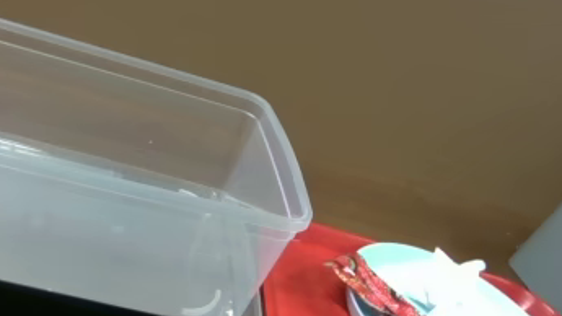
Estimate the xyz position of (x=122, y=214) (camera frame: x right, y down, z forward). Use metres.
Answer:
(-0.083, 0.030, 0.270)

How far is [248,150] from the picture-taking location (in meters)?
0.441

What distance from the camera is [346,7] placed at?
0.591 m

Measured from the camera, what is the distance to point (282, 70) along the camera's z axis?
2.004 ft

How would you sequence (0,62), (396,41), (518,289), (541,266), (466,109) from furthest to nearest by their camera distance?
(466,109) > (396,41) > (541,266) > (518,289) > (0,62)

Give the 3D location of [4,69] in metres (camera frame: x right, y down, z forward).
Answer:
(-0.219, -0.071, 0.397)

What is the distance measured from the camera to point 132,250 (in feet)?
0.956

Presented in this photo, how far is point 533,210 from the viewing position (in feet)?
2.539

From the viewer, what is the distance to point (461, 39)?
0.633 m

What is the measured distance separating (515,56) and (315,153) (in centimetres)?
25.6

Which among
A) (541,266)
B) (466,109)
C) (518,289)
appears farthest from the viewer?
(466,109)

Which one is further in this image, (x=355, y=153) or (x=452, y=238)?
(x=355, y=153)

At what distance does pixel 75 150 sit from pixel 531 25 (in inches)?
20.45

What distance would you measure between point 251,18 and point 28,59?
0.255 m

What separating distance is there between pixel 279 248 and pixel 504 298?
0.275 metres

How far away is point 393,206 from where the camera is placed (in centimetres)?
62.2

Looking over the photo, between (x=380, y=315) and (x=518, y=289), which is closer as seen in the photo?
(x=380, y=315)

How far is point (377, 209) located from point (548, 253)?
17.2cm

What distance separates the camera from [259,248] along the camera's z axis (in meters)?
0.299

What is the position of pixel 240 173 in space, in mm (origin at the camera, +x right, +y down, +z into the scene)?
(-36, 13, 446)

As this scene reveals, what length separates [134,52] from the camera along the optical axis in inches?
22.45

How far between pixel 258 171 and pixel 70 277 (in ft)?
0.523

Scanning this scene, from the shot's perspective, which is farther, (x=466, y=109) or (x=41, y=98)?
(x=466, y=109)
